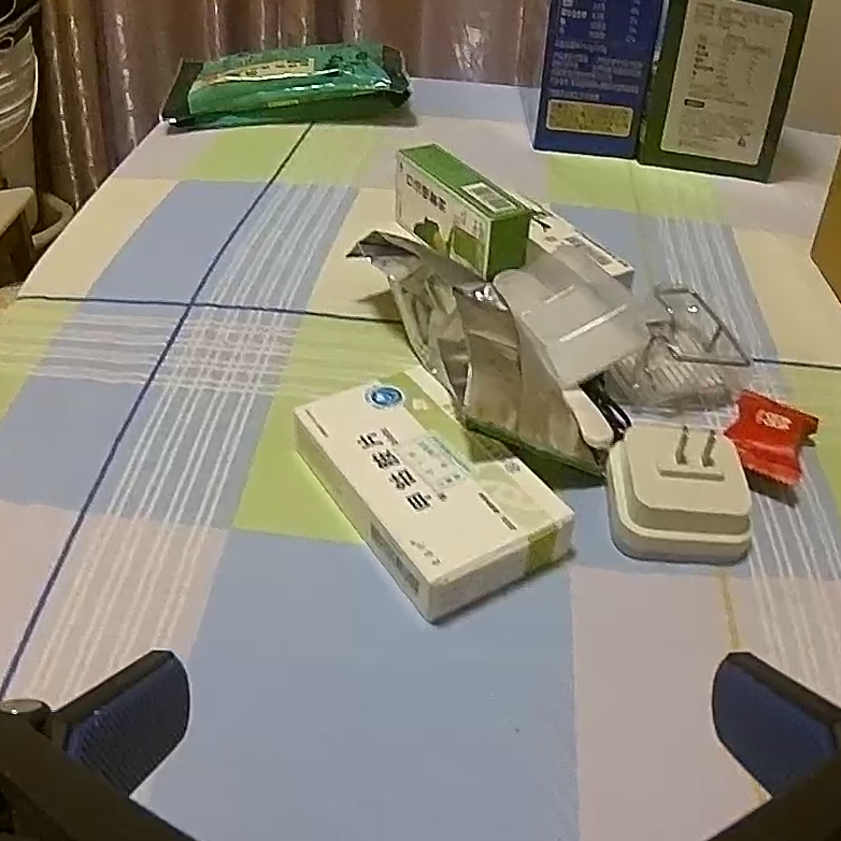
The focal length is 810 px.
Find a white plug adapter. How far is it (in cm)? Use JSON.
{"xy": [678, 499], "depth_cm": 33.8}
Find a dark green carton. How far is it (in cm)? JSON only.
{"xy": [729, 69], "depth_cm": 59.4}
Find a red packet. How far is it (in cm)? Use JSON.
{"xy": [769, 431], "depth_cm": 38.7}
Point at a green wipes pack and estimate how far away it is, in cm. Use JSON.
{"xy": [288, 85], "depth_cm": 65.1}
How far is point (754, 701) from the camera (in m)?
0.12
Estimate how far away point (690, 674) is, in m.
0.31
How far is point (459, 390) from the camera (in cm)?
35.6
